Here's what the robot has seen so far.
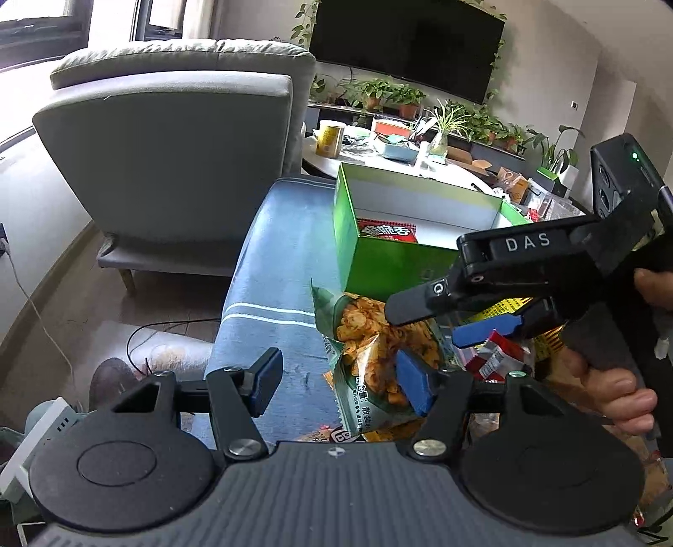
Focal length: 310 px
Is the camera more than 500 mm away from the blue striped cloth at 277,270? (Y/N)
N
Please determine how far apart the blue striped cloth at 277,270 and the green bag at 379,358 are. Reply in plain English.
About 181 mm, straight-line.
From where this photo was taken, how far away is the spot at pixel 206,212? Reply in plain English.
Around 687 mm.
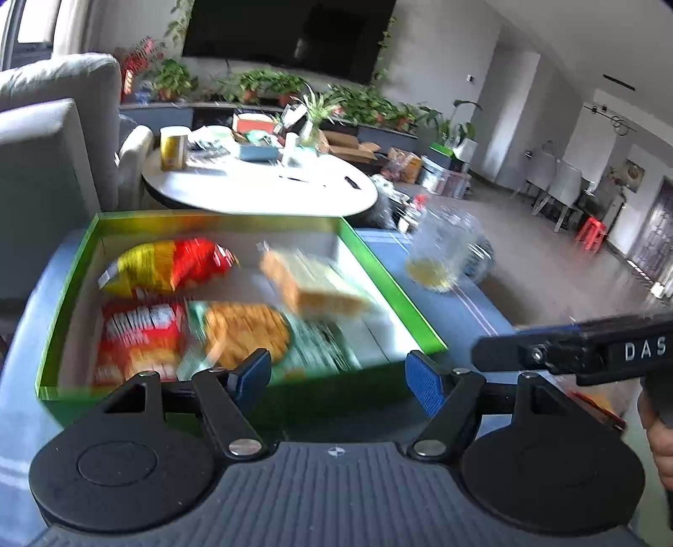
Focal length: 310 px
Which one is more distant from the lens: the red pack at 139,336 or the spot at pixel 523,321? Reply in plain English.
It's the spot at pixel 523,321.
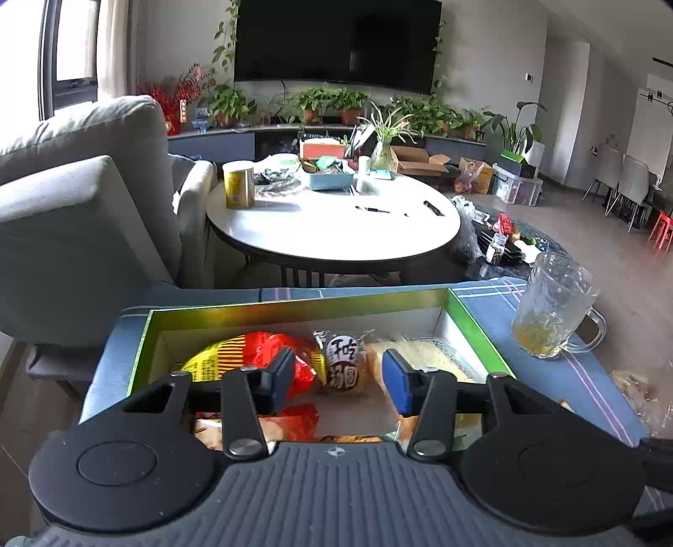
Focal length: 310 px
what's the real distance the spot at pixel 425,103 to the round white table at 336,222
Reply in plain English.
It comes to 2137 mm.
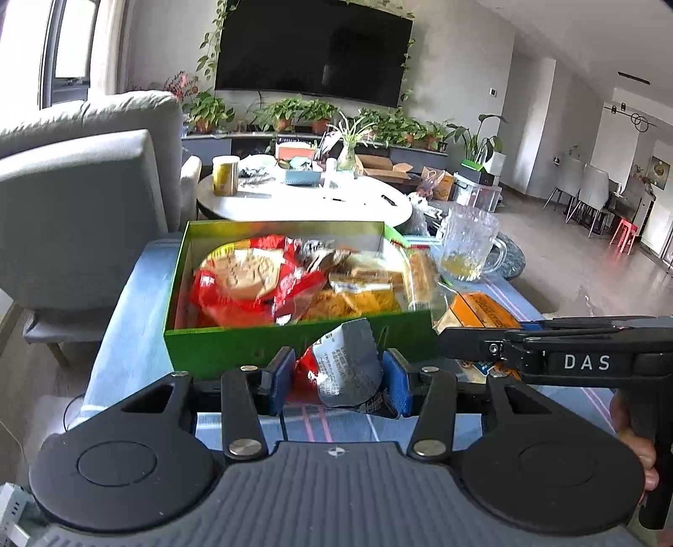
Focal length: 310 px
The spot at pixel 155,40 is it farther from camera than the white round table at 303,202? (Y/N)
Y
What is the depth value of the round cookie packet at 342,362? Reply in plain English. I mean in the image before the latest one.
Maybe 238 mm.
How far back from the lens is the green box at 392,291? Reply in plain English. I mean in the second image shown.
Its depth is about 274 mm.
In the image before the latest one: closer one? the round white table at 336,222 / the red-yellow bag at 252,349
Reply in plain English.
The red-yellow bag.
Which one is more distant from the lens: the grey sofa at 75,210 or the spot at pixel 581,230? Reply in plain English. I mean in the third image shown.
The spot at pixel 581,230 is the farther one.
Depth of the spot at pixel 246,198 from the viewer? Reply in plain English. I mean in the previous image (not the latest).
The depth is 792 mm.
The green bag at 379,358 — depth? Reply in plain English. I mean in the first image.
I'd say 150 mm.
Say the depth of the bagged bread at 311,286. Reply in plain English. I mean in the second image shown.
I'd estimate 248 mm.
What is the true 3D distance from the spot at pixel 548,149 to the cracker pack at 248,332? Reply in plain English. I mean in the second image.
About 5349 mm apart.
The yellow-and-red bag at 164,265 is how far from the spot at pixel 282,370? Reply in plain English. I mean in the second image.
~139 mm
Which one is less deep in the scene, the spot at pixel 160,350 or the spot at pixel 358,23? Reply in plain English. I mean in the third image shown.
The spot at pixel 160,350 is closer.
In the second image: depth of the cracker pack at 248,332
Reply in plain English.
It's 210 mm away.
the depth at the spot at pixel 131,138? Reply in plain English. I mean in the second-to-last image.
I'd estimate 329 mm.
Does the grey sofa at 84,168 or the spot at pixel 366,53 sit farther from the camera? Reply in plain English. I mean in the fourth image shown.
That would be the spot at pixel 366,53.
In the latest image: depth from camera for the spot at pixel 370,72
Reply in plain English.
It's about 2267 mm away.
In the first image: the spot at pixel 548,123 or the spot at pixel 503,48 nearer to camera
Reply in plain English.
The closer one is the spot at pixel 503,48.
